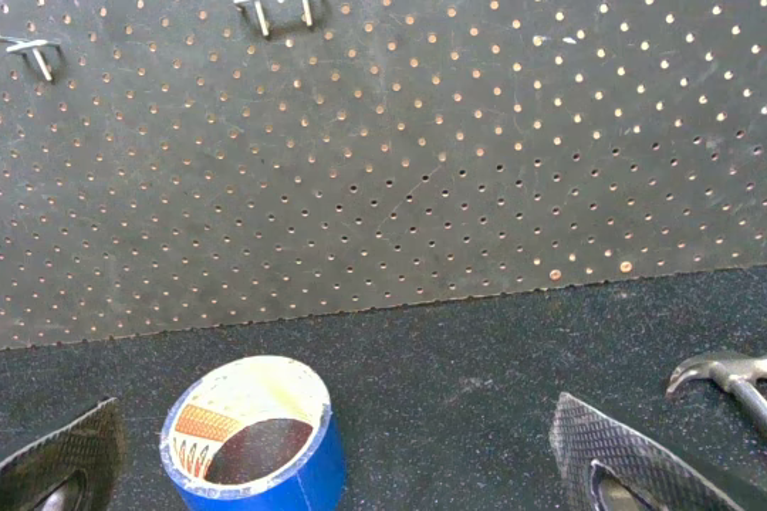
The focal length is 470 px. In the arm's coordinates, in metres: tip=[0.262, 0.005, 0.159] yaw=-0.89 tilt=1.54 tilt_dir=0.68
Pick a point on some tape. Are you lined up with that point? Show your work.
Tape: at (253, 443)
Going straight down, the gripper lands: below the picture
Error right in the picture ~ -0.079 m
Error up in the picture ~ 0.114 m
Picture right, in the arm's axes = (cos(yaw), sin(yaw)) = (cos(-0.89), sin(-0.89)) = (0.629, -0.777)
Picture up, in the arm's axes = (-sin(yaw), cos(yaw)) = (0.777, 0.629)
Move = error right * picture right + error up * picture up = -0.079 * (0.629, -0.777) + 0.114 * (0.777, 0.629) = (0.039, 0.133) m
Goal = tip + move = (0.262, 0.005) + (0.039, 0.133) = (0.301, 0.138) m
Distance to move = sqrt(0.039**2 + 0.133**2) = 0.139 m
Lined up (within 0.02 m)? 0.139 >= 0.02, so no
